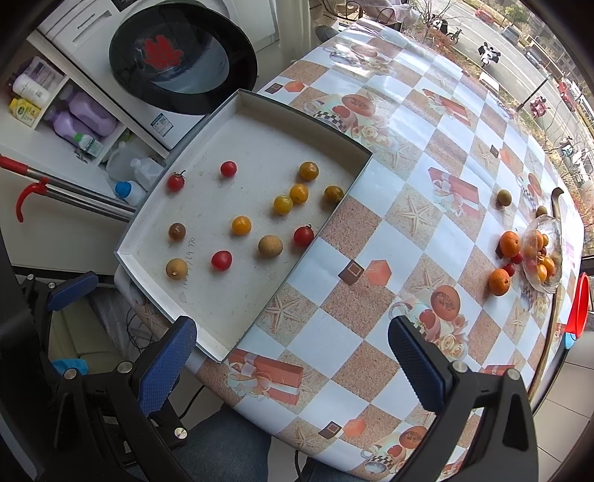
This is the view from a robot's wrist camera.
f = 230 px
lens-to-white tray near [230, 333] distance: 249 mm
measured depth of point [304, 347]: 245 mm
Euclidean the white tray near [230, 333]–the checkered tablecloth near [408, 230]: 245 mm
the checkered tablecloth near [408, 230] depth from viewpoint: 250 mm
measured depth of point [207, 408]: 758 mm
